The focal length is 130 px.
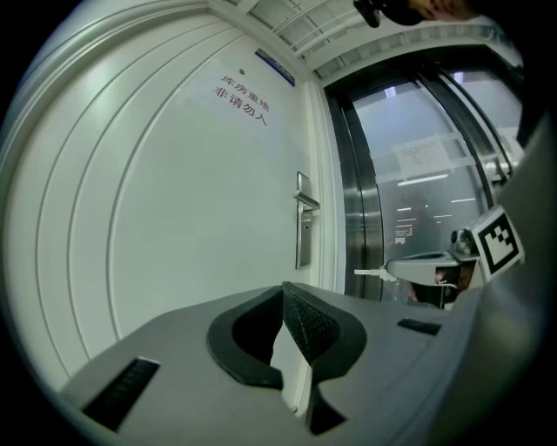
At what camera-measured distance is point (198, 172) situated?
0.224 m

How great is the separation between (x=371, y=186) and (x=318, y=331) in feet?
2.849

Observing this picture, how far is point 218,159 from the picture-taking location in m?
0.255

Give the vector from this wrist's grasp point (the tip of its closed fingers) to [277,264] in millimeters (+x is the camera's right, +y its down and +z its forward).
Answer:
(-16, 66, 234)

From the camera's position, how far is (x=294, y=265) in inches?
15.46

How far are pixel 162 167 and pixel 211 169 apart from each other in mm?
96

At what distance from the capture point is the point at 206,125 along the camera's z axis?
0.234m

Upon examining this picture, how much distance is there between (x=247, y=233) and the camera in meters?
0.292

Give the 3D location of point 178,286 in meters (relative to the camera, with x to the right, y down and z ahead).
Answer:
(-0.176, 0.114, 0.180)

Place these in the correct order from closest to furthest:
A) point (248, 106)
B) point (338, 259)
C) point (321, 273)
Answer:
point (248, 106)
point (321, 273)
point (338, 259)

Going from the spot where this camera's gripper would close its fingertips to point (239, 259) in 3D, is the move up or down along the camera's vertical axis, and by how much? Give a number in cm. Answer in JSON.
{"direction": "down", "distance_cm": 3.1}

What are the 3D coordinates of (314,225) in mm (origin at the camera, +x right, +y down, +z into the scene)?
(125, 17, 464)

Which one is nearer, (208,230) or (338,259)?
(208,230)

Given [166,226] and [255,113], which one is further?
[255,113]

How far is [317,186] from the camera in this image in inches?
19.32

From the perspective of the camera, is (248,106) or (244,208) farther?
(248,106)

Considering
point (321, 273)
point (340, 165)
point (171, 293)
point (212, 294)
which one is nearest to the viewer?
point (171, 293)

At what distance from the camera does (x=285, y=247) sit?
0.374 meters

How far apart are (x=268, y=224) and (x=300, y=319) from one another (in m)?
0.270

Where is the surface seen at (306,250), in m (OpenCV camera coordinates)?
(0.089, 0.100, 0.427)

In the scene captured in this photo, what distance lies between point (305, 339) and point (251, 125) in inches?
17.61

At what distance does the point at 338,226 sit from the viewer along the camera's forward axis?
534 mm

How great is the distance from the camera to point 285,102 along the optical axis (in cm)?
46.3

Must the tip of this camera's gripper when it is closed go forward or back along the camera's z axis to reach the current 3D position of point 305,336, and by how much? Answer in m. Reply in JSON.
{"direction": "back", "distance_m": 0.037}

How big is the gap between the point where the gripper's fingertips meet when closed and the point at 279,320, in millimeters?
35

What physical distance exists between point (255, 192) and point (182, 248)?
20.3 centimetres

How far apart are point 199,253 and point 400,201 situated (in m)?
0.907
